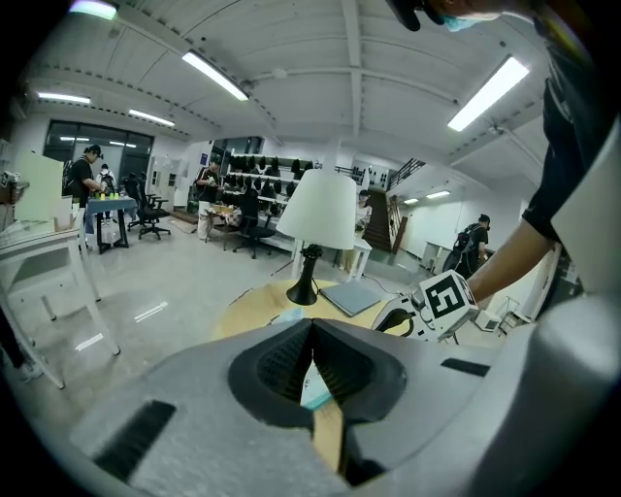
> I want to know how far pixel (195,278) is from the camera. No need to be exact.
143 cm
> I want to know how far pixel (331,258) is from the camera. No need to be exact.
324 cm
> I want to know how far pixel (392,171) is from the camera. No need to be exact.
380 cm
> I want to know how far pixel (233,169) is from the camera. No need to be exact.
289 cm
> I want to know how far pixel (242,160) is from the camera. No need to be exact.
276 cm
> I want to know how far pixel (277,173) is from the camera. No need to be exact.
274 cm
